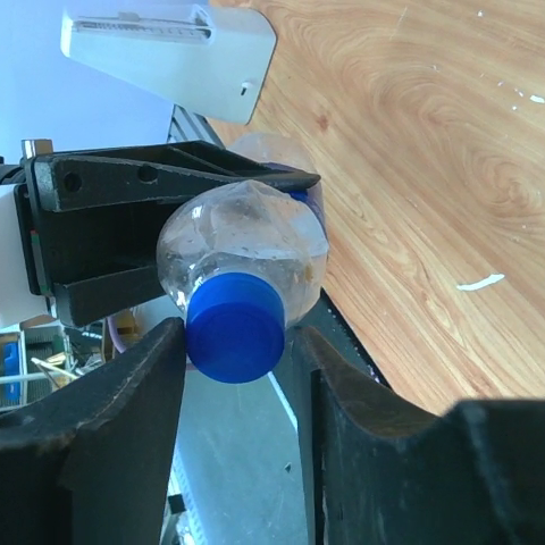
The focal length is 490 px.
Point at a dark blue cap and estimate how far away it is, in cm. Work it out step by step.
Position in the image: (236, 312)
Edge pixels: (235, 273), (235, 383)
Span in pixels = 383 - 273 = 110 px
Actual span ≈ 3.3 cm
Distance = focal length * actual span / span in pixels = 490 * 3.3 / 110 = 14.7 cm
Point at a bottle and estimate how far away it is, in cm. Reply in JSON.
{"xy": [243, 243], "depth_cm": 17.1}
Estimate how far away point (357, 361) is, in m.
0.398
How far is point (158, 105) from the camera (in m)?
0.754
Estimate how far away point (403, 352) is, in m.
0.351
